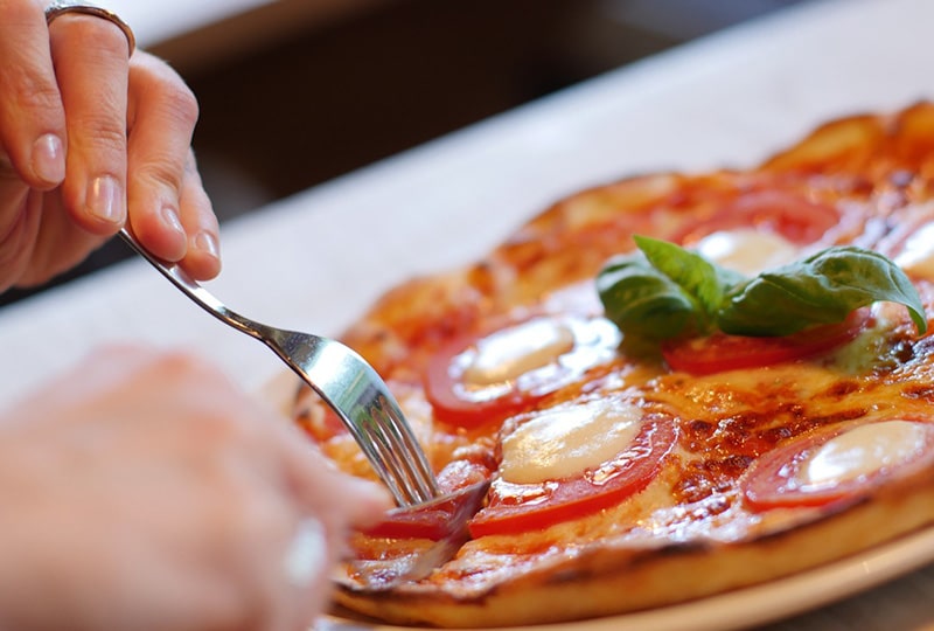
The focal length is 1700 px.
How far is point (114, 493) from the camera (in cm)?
31.1
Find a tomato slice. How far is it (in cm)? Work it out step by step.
Location: (760, 347)
Edges: (667, 361), (870, 321)
Apparent size = √((870 − 667)² + (361 − 321)²) = 207 px
True size ≈ 5.5 cm
Depth = focal length × true size ÷ apparent size = 1700 × 5.5 ÷ 207 = 45.2 cm
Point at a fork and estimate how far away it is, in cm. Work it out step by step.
Location: (333, 387)
Edges: (125, 228), (438, 490)
Apparent size = √((438 − 125)² + (490 − 228)²) = 408 px
True size ≈ 10.3 cm
Depth = focal length × true size ÷ apparent size = 1700 × 10.3 ÷ 408 = 42.9 cm
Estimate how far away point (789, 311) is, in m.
0.441
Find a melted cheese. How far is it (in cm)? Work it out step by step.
Location: (569, 441)
Edges: (500, 465), (641, 415)
Apparent size = √((641 − 500)² + (465 − 415)²) = 150 px
True size ≈ 3.9 cm
Depth = focal length × true size ÷ apparent size = 1700 × 3.9 ÷ 150 = 44.2 cm
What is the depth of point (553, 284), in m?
0.565
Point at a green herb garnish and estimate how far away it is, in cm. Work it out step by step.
Location: (739, 299)
Edges: (599, 292), (914, 290)
Apparent size = √((914 − 599)² + (292 − 290)²) = 315 px
True size ≈ 8.4 cm
Depth = focal length × true size ÷ apparent size = 1700 × 8.4 ÷ 315 = 45.3 cm
